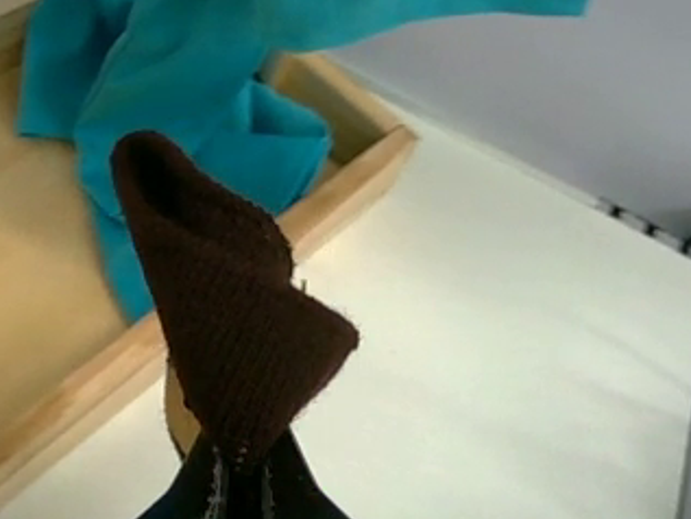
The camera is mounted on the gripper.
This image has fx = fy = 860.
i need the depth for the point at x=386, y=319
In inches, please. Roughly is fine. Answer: 21 in.
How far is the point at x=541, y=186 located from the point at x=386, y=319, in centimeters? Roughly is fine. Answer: 19 cm.
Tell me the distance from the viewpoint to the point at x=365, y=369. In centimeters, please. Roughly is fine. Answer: 50 cm.
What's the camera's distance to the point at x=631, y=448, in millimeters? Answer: 536 mm.
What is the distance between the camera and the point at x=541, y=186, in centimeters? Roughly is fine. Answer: 65 cm.
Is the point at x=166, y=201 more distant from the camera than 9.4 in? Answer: No.
